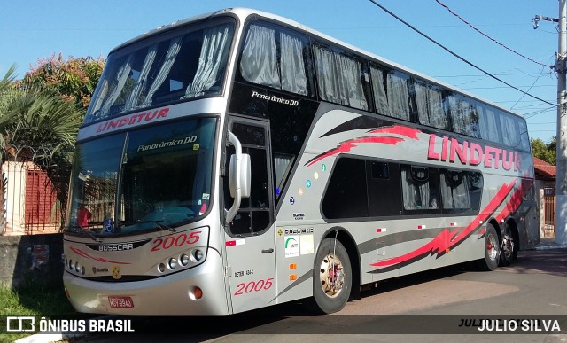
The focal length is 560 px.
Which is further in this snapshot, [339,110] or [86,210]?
[339,110]

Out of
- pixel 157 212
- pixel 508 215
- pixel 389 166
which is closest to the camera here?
pixel 157 212

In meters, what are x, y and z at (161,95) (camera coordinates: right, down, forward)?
(-1.66, -1.04, 7.67)

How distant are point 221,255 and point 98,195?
2.04 metres

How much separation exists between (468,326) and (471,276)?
5984 mm

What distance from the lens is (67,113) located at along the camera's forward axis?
1076cm

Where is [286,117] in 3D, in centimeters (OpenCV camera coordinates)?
(5, -80, 832)

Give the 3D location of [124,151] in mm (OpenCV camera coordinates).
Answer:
(-2127, -272, 7512)

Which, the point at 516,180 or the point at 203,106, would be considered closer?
the point at 203,106

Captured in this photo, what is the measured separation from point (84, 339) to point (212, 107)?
149 inches

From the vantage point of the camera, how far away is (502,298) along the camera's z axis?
10.5 m

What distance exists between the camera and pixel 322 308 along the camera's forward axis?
8.73m

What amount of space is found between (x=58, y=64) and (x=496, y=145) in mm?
12696

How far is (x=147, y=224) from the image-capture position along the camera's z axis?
697 centimetres

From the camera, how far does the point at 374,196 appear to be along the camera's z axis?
1023 centimetres

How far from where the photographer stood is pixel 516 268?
1529 cm

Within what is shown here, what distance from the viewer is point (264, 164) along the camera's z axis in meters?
7.77

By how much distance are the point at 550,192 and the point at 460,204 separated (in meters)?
26.1

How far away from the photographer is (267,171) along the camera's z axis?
25.7ft

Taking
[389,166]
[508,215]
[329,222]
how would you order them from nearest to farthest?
[329,222]
[389,166]
[508,215]

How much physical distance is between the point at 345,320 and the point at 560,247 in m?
17.3

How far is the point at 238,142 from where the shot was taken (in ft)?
23.1
